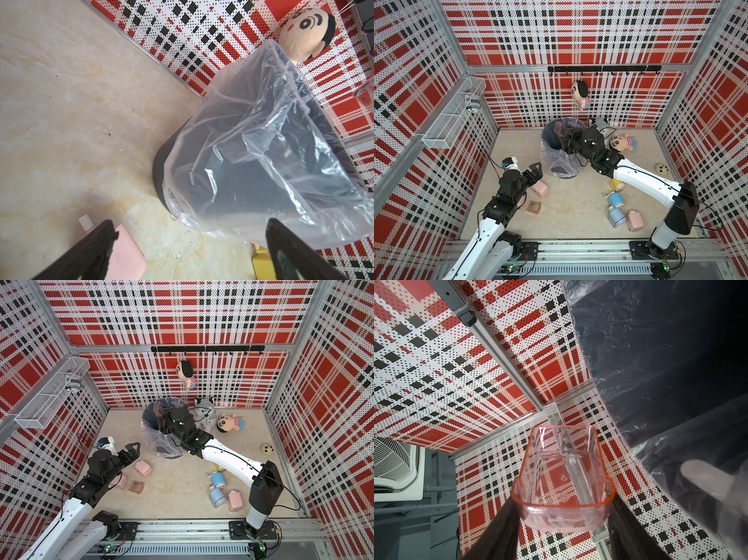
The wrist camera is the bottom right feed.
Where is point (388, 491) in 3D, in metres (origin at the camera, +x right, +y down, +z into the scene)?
(-1.643, 0.632, 1.510)

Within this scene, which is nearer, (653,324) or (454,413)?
(653,324)

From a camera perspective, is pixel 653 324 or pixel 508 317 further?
pixel 508 317

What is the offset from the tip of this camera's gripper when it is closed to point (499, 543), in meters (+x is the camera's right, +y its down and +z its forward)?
(-0.027, -0.002, -0.030)

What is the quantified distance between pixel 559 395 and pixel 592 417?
0.603 feet

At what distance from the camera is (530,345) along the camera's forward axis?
0.48m

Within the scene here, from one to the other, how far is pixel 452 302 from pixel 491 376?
22.1cm

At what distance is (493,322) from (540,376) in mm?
235

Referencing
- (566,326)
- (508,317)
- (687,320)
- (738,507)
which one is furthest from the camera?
(566,326)

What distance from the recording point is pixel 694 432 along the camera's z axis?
15.0 centimetres

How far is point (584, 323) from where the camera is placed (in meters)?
0.18

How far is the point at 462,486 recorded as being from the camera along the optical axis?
0.72 meters

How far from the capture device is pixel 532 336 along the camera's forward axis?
1.513 feet

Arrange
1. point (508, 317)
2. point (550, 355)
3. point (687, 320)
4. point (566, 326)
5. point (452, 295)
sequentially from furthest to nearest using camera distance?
1. point (550, 355)
2. point (566, 326)
3. point (508, 317)
4. point (452, 295)
5. point (687, 320)

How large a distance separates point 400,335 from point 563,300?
0.38 meters

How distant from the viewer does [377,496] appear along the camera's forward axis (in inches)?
54.25

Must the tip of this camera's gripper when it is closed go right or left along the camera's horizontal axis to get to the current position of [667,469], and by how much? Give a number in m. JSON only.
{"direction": "right", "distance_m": 0.096}

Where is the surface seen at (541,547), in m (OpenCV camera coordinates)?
(-0.070, 0.422, 0.563)

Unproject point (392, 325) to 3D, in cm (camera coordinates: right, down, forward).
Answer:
(-33.8, -17.7, 31.5)

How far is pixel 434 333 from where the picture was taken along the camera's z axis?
35.3 centimetres

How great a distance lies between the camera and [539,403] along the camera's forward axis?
2.217 feet

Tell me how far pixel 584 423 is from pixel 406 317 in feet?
1.93

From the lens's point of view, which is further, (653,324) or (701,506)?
(653,324)

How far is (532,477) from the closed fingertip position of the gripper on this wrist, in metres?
0.03

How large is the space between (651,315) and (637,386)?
0.07 m

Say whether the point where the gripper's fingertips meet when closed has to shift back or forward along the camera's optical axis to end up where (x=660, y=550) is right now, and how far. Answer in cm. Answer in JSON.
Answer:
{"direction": "back", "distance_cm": 3.7}

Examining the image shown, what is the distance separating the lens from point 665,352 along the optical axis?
188mm
